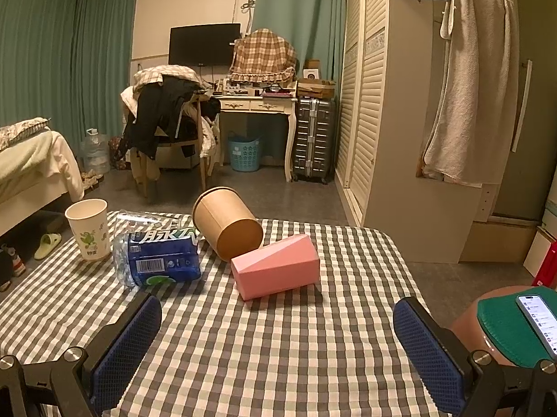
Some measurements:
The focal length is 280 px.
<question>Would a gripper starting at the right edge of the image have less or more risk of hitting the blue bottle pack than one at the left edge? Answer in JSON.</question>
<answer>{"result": "less"}</answer>
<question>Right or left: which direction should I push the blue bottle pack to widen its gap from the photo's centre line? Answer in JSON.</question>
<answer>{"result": "left"}</answer>
